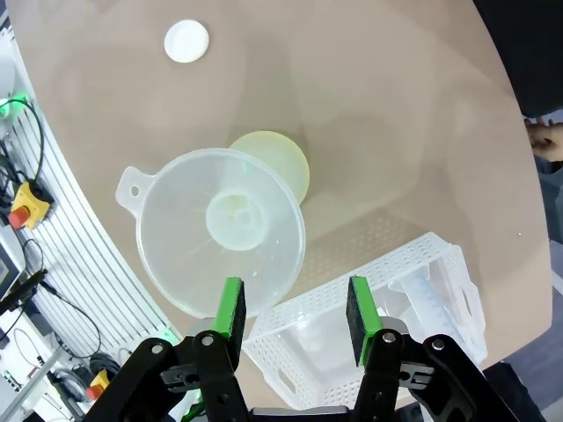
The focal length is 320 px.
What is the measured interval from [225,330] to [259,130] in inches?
11.52

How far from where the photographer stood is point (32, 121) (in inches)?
20.41

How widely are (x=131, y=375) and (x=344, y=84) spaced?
13.62 inches

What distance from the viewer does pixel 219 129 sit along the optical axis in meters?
0.367

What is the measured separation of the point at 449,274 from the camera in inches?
15.84

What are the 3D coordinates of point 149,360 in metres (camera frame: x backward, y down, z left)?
(-0.087, 0.046, 0.042)

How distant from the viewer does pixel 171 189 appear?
183mm

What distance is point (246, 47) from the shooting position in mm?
333

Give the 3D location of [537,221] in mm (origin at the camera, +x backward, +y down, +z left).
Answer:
(-372, 9, -382)

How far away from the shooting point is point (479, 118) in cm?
33.6

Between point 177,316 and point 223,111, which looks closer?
point 223,111

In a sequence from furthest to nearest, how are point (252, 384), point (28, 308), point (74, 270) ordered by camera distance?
1. point (28, 308)
2. point (74, 270)
3. point (252, 384)

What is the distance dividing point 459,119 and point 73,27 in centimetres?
54.0

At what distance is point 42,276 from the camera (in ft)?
1.879

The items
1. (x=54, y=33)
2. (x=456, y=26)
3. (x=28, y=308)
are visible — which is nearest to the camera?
(x=456, y=26)

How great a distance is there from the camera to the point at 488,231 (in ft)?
1.256

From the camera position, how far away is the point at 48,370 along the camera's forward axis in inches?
24.68

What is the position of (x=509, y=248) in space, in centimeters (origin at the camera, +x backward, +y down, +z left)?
(-38.9, 5.0, -33.7)

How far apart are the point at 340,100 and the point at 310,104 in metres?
0.036

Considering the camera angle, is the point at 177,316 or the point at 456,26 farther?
the point at 177,316

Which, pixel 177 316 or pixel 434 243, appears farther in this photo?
pixel 177 316

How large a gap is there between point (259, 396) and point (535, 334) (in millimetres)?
535

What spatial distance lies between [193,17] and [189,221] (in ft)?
0.894
